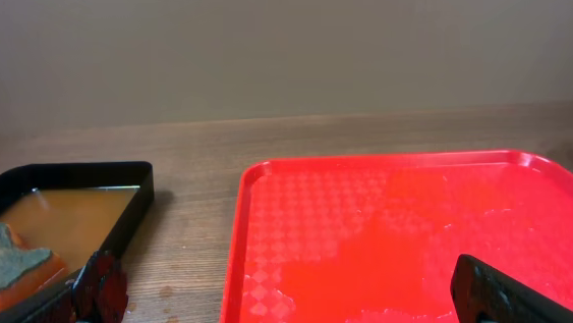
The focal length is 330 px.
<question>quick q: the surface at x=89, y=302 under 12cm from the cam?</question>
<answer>Yes</answer>
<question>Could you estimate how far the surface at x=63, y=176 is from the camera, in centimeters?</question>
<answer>41.7</answer>
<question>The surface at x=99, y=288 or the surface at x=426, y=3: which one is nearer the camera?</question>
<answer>surface at x=99, y=288</answer>
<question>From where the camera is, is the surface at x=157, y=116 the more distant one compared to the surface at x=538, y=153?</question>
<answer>Yes</answer>
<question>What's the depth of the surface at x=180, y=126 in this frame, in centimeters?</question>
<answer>59.4</answer>
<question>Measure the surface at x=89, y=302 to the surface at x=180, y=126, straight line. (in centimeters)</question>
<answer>54.2</answer>
